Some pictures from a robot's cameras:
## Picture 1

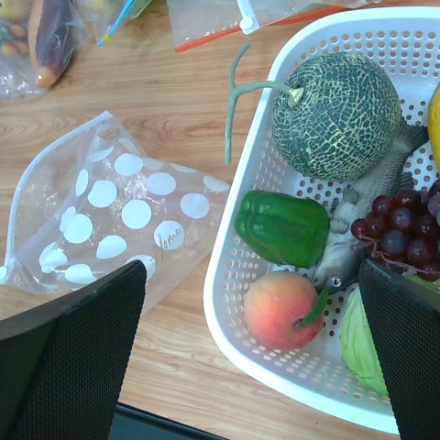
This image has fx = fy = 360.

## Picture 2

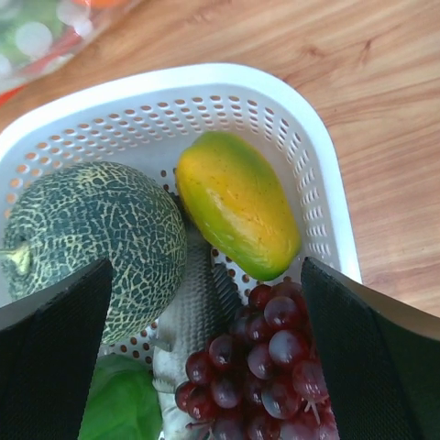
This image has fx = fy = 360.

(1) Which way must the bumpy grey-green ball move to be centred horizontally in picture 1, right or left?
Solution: left
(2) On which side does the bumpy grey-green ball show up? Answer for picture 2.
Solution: left
